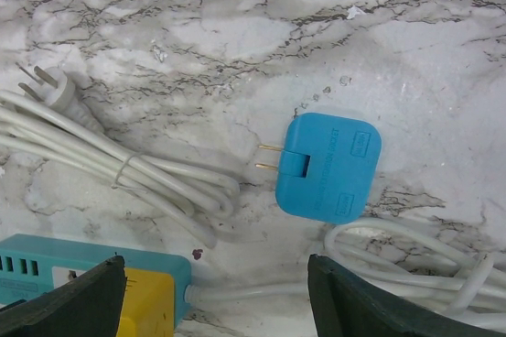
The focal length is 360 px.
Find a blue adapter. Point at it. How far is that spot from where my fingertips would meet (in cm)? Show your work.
Where the fingertips would meet: pixel (218, 265), depth ≈ 14.9 cm
Blue adapter: pixel (327, 169), depth ≈ 22.0 cm
Forward = object depth − fingertip depth = 22.0 − 14.9 = 7.1 cm
Right of the fingertips ≈ 6.4 cm
Down from the fingertips ≈ -4.9 cm
Total distance = √(forward² + right² + down²) = √(7.1² + 6.4² + (-4.9)²) = 10.7 cm
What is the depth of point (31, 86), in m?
0.24
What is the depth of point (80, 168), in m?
0.24
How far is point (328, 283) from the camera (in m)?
0.12
